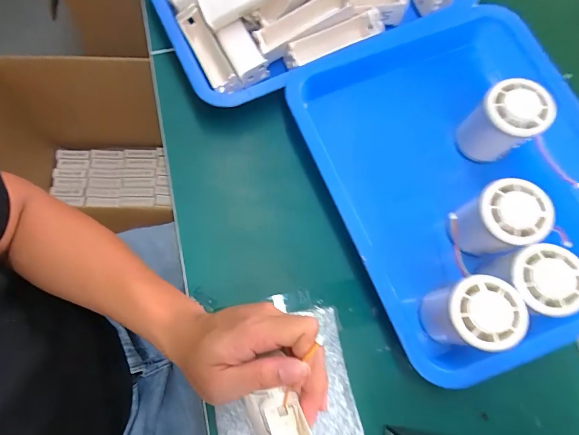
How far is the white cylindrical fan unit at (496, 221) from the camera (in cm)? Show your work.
Edges: (449, 217), (555, 217)
Actual size ≈ 9.5 cm
Size in the image = 555 − 449 = 106 px
Focal length ≈ 350 px
Depth = focal length × actual size ÷ size in the image = 350 × 9.5 ÷ 106 = 31.4 cm
